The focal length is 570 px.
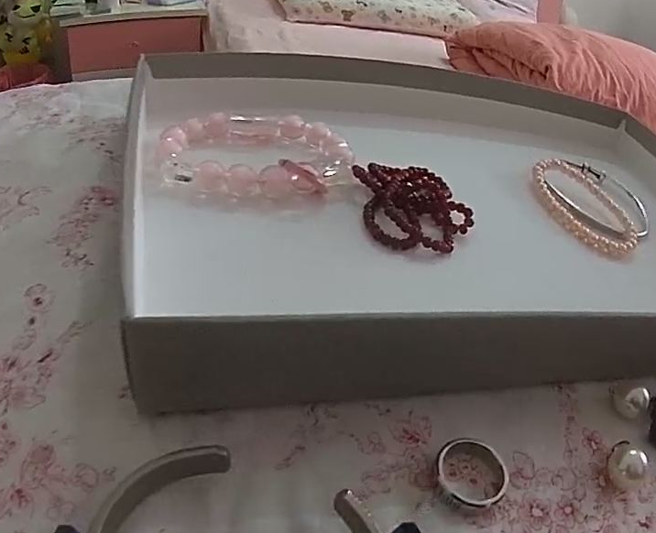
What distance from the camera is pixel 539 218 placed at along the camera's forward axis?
0.258 metres

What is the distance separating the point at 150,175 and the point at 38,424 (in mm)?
125

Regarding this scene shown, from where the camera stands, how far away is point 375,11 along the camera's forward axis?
1.640 metres

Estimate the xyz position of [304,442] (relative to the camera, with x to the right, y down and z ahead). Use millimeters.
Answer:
(-6, 45, 141)

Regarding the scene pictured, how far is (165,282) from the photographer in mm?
179

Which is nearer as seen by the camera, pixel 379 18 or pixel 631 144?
pixel 631 144

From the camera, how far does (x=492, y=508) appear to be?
5.29 inches

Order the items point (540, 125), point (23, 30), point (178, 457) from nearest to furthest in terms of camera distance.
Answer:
point (178, 457) → point (540, 125) → point (23, 30)

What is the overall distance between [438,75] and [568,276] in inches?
5.97

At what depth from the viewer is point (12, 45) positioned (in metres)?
1.636

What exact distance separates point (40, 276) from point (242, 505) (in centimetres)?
10.9

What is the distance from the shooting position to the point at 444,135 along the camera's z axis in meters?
0.309

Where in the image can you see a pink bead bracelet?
(251, 157)

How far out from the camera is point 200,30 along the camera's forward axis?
66.66 inches

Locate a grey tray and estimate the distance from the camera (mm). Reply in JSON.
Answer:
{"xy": [471, 350], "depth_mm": 148}

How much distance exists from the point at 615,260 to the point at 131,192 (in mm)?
212

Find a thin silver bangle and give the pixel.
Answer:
[622, 203]

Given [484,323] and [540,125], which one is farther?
[540,125]

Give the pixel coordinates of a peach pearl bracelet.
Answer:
(576,203)

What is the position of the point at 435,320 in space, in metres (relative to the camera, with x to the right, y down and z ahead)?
(0.026, 0.012, 0.136)

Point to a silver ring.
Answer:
(471, 484)

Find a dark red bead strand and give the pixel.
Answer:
[411,203]

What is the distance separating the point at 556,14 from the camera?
7.032ft
